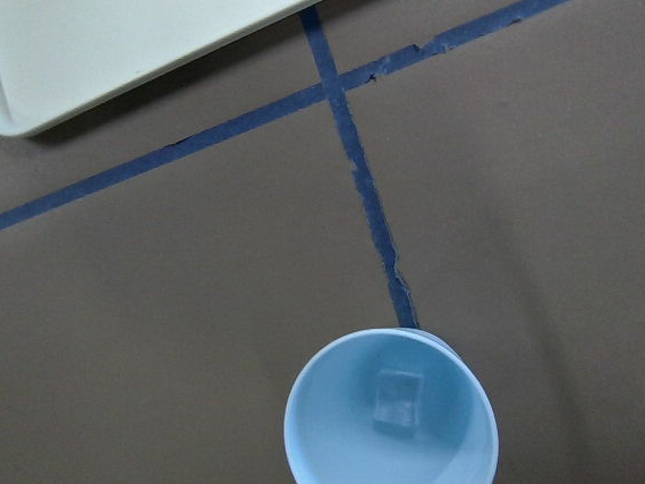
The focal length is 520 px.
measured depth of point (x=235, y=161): 29.4 cm.
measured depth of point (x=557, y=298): 24.9 cm.
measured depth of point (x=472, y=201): 26.1 cm.
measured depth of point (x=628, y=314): 24.1 cm.
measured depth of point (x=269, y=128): 28.9 cm.
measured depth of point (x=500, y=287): 25.6 cm.
